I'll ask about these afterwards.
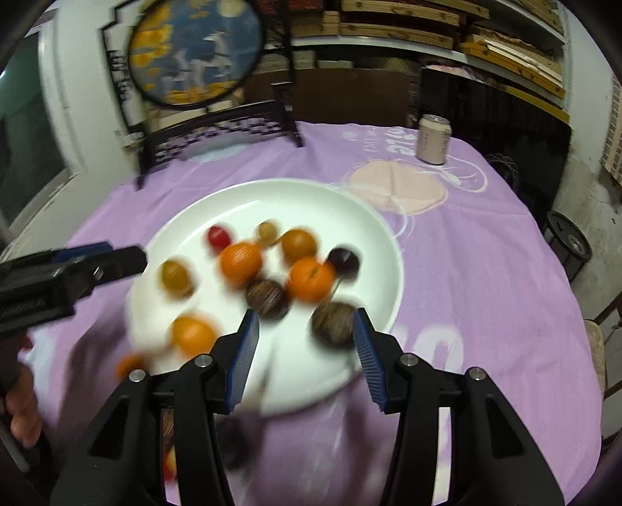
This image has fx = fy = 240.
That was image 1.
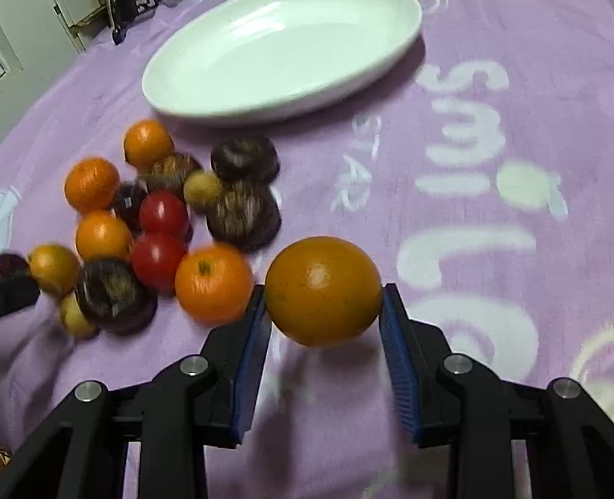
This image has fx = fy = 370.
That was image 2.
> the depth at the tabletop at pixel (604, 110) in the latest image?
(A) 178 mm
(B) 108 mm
(A)
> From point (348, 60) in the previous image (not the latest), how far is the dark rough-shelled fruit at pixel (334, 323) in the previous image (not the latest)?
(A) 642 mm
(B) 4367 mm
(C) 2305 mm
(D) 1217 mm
(D)
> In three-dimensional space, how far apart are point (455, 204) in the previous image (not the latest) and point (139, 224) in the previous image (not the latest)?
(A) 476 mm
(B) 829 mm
(A)
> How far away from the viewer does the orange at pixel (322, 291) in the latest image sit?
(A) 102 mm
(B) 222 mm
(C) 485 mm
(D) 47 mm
(A)
